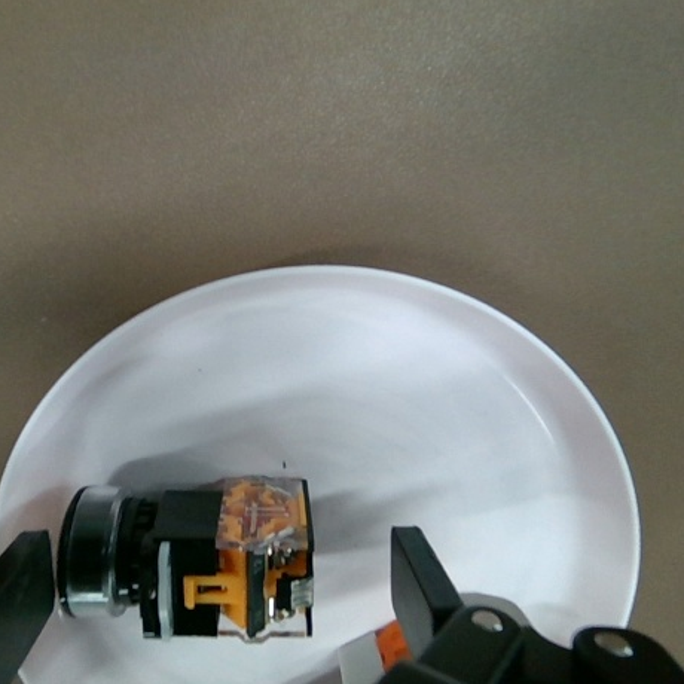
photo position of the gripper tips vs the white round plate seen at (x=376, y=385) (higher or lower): lower
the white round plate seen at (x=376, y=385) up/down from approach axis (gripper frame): 4cm up
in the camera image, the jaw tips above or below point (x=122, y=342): below
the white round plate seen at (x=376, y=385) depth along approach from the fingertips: 1cm
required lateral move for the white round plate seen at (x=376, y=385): right
